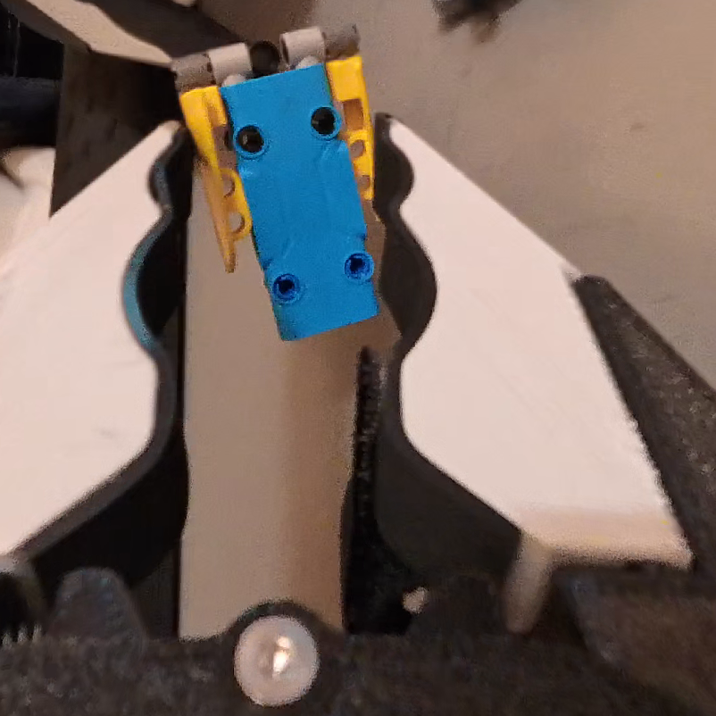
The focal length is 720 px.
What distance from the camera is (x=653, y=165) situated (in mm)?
142

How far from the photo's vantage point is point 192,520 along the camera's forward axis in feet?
0.81

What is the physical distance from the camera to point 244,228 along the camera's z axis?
144mm

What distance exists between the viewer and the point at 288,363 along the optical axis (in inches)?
8.54

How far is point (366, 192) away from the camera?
0.507ft
